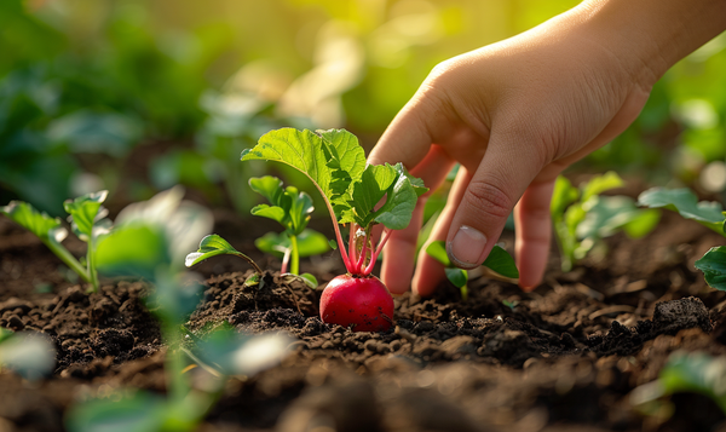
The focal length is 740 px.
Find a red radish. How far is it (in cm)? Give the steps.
Position in the image: (352, 211)
Endpoints: (321, 131), (386, 329)
Apparent size = sqrt((386 - 321)^2 + (329 - 131)^2) = 208 px
True size ≈ 9.0 cm
Distance = focal length * true size / apparent size = 740 * 9.0 / 208 = 32.0 cm
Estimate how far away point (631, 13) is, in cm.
36.6
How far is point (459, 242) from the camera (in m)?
0.337
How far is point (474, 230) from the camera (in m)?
0.338
